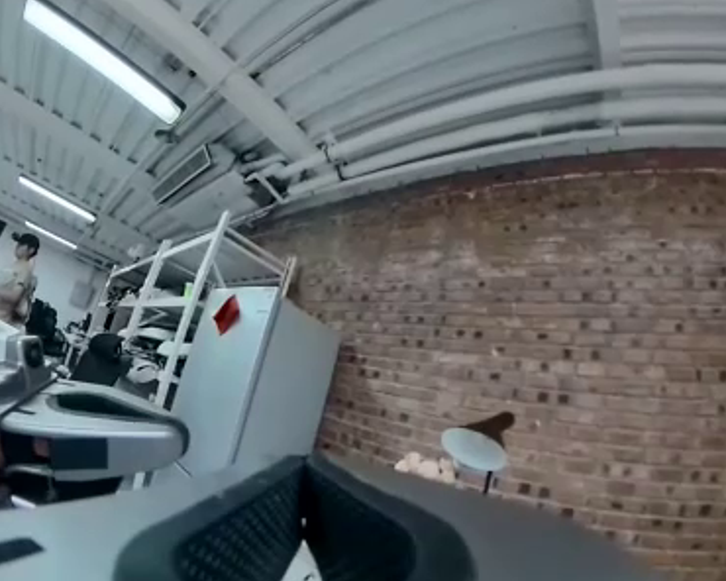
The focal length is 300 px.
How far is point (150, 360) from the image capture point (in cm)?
143.7

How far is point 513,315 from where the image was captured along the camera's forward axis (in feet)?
4.272

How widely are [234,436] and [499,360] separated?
1.128 metres

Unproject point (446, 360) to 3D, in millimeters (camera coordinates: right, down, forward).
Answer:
(388, 317, 1359)

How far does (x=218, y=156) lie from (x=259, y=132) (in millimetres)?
400

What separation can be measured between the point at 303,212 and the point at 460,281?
1.502 meters

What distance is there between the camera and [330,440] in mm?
1435

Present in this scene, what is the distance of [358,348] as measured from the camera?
1613 millimetres

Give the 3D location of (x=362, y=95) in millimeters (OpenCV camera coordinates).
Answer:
(33, -1295, 1796)

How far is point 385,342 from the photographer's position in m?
1.551

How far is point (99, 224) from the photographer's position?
4.060 m

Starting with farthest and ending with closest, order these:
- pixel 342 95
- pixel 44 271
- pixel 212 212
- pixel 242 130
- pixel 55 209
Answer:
pixel 44 271 > pixel 55 209 > pixel 212 212 > pixel 242 130 > pixel 342 95

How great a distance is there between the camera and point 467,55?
144.8 centimetres

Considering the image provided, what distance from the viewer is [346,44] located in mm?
1475

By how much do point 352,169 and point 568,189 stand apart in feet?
4.121

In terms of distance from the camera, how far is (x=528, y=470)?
99.9 centimetres

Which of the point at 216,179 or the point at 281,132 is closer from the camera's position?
the point at 281,132

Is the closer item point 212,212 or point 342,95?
point 342,95

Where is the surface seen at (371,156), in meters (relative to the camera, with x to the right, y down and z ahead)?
(0.074, -0.859, 1.834)

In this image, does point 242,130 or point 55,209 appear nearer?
point 242,130

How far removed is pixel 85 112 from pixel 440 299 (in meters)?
3.638

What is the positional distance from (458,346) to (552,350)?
40.4cm

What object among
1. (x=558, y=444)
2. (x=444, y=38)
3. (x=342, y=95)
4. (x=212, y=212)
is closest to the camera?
(x=558, y=444)
